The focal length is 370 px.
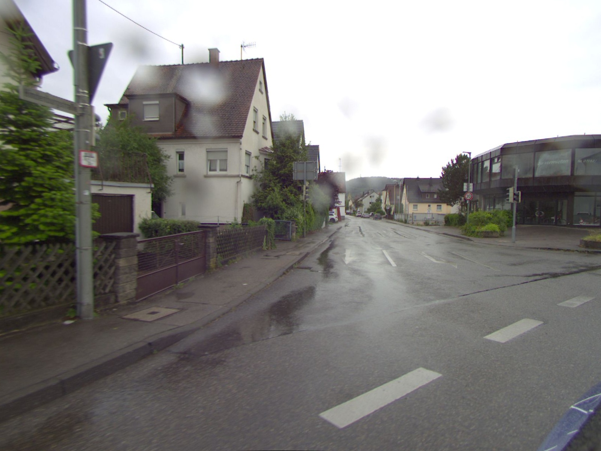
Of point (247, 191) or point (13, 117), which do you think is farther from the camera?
point (247, 191)

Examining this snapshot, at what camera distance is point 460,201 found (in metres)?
47.0

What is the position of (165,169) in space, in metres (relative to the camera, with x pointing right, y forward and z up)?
(-7.76, 21.01, 3.07)

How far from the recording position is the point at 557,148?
31.3 m

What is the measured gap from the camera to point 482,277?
938 centimetres

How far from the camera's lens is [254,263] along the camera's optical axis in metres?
10.3

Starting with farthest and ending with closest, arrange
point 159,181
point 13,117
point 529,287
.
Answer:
point 159,181 > point 529,287 > point 13,117

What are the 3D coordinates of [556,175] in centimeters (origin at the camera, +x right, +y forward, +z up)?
(2075, 3124, 393)

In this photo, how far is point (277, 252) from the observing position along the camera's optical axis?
43.0 feet

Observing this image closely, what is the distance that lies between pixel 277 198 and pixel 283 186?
997 mm

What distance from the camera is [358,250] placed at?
50.2ft

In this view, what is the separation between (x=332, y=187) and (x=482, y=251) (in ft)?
92.3

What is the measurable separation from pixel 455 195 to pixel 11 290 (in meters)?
46.3

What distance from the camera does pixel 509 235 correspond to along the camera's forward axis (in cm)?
2473

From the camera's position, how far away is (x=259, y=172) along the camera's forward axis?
2423 centimetres

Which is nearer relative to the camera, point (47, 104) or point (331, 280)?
point (47, 104)

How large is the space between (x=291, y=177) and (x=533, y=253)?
13.3 metres

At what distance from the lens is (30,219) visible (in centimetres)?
485

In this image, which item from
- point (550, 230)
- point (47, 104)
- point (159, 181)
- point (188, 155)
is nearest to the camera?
point (47, 104)

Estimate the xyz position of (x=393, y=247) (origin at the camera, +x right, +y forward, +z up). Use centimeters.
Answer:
(407, 1665, -94)

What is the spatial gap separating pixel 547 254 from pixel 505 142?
22.3 meters

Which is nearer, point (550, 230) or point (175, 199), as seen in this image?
point (175, 199)

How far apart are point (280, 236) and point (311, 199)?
7868 mm
